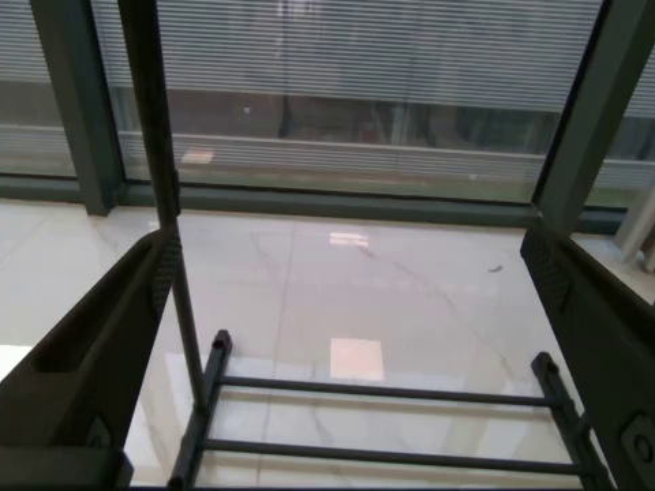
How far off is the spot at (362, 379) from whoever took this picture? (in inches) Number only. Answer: 38.5
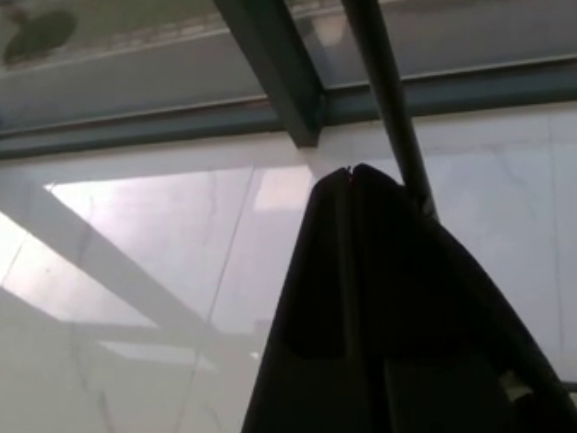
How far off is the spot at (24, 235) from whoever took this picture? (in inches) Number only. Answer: 74.2
